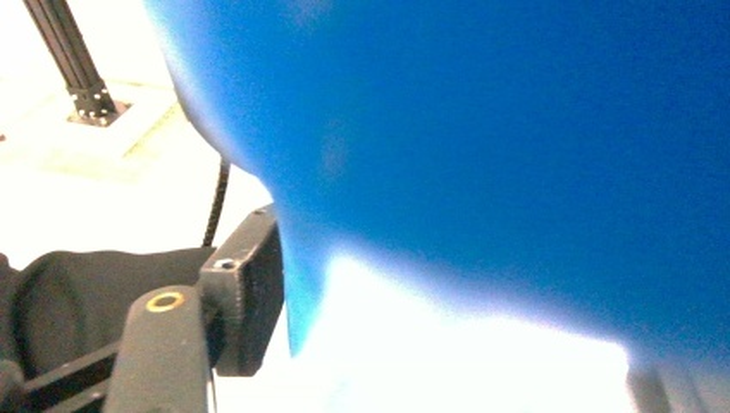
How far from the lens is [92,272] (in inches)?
12.57

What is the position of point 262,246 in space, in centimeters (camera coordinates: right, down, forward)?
(-2.4, 1.0, 8.8)

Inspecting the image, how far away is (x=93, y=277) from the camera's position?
315 millimetres

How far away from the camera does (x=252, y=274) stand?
0.269 ft

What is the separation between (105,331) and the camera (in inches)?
11.11

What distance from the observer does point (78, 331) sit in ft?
0.91

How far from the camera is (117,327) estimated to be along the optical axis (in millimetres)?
286

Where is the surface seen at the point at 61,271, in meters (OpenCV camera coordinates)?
(-0.256, 0.055, 0.313)

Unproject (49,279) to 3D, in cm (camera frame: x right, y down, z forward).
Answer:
(-25.8, 6.0, 30.3)

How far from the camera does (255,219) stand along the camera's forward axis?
10.0 centimetres

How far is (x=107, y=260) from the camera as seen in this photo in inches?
13.02

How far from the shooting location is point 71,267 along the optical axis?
1.049 feet
